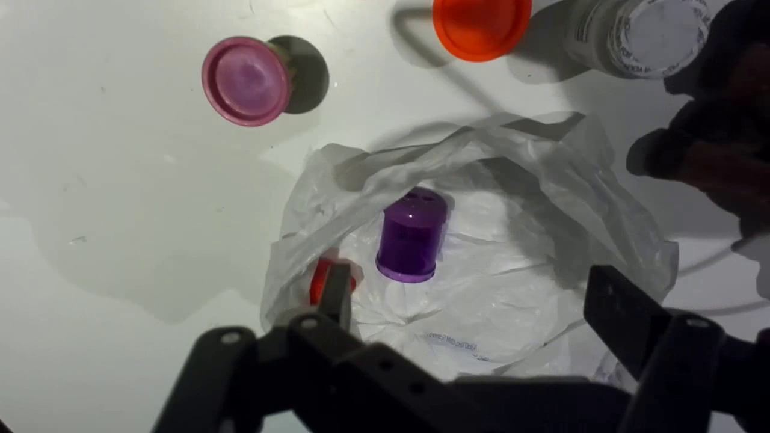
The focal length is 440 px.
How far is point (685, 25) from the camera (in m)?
0.20
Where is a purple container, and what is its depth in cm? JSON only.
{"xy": [415, 215], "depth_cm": 29.3}
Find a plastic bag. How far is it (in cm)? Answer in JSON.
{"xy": [546, 218], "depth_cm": 32.7}
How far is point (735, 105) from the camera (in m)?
0.27
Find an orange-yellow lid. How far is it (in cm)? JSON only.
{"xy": [479, 26], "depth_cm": 23.6}
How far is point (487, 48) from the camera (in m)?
0.24
